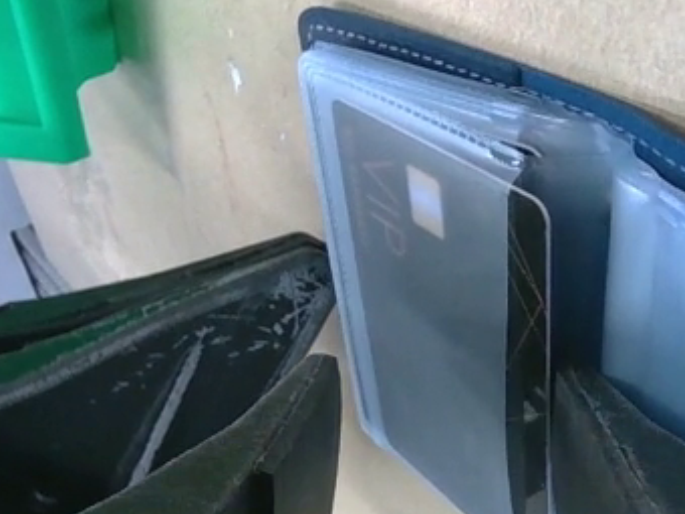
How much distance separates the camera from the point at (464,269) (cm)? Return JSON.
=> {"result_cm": 14.0}
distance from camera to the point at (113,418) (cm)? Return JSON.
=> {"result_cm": 19.9}
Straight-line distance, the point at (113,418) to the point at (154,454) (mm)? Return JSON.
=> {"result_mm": 13}
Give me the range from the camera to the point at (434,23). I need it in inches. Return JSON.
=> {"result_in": 5.8}
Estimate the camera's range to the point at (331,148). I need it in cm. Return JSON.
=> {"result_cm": 16.3}
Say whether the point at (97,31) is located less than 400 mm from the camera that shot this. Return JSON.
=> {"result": true}
